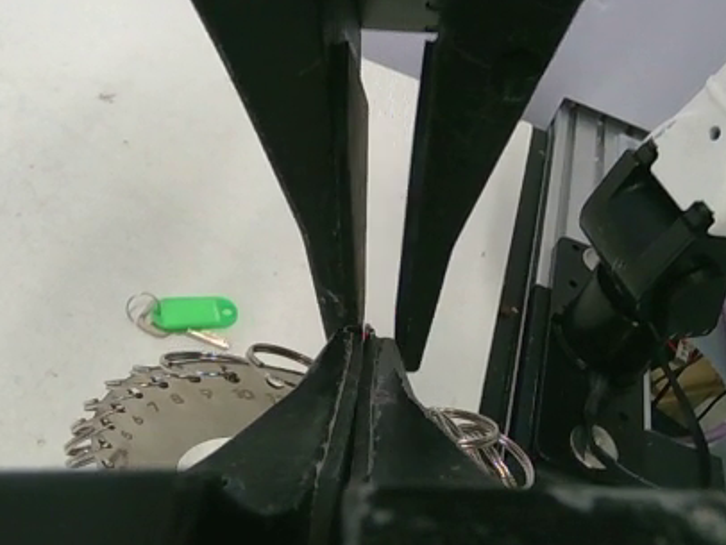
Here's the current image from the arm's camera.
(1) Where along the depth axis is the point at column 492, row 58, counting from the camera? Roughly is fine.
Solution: around 10 cm
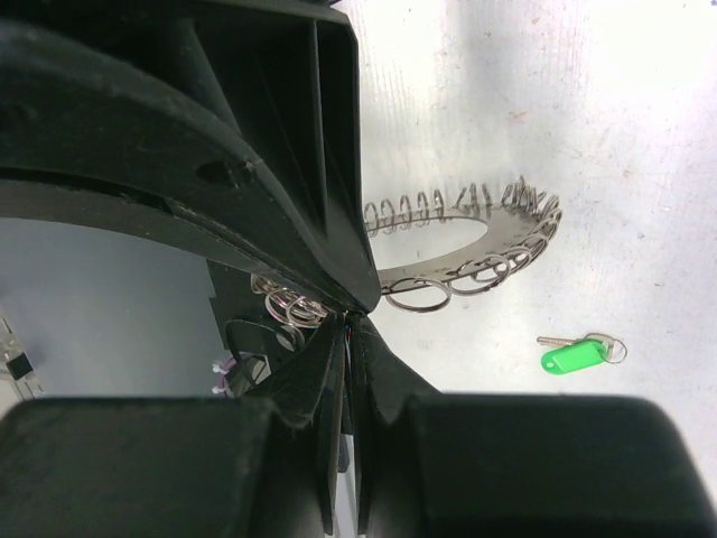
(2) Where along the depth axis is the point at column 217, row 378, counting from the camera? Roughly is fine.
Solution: around 50 cm
